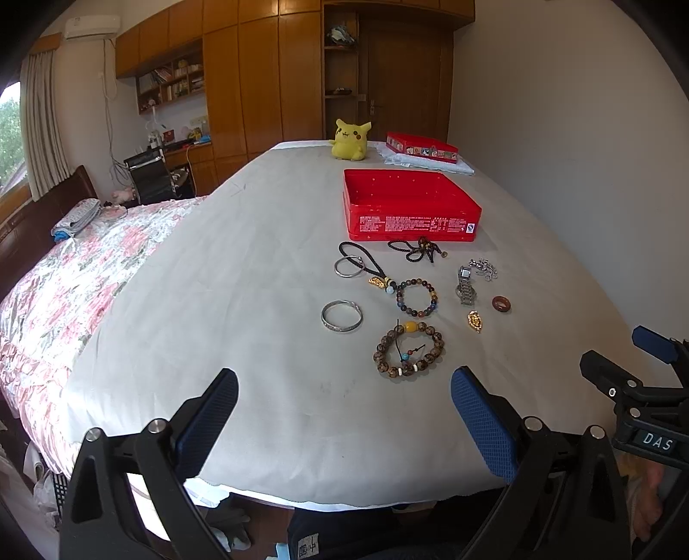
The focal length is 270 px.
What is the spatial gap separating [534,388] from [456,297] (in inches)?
6.58

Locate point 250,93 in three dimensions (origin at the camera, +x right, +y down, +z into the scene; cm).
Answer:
(-84.5, -178.5, 175.5)

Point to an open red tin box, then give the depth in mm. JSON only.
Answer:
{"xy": [409, 207], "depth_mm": 417}

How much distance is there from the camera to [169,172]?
1830 millimetres

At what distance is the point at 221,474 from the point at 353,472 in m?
0.121

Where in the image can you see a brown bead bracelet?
[408, 351]

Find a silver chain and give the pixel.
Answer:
(485,268)

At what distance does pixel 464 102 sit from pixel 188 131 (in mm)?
3112

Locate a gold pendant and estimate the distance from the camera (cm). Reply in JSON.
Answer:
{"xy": [475, 321], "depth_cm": 31.1}

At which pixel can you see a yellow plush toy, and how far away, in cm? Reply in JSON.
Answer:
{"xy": [350, 140], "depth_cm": 82.6}

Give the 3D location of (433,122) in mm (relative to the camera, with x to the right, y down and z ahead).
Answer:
(998, -1910, 2399)

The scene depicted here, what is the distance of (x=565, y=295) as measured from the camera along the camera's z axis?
0.353 metres

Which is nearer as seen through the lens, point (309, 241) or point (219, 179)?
point (309, 241)

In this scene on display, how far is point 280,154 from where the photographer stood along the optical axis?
1.005 meters

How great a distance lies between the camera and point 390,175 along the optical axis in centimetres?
59.4

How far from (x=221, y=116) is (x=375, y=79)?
1.605 meters

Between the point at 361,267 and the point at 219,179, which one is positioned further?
the point at 219,179

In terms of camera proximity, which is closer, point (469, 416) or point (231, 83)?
point (469, 416)

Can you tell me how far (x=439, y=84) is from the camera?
207.4 centimetres

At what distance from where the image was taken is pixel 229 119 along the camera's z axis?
190.2 centimetres

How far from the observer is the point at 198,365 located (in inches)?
10.38

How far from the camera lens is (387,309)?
0.332 meters

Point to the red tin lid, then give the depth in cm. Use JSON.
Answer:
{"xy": [421, 147], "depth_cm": 86.7}
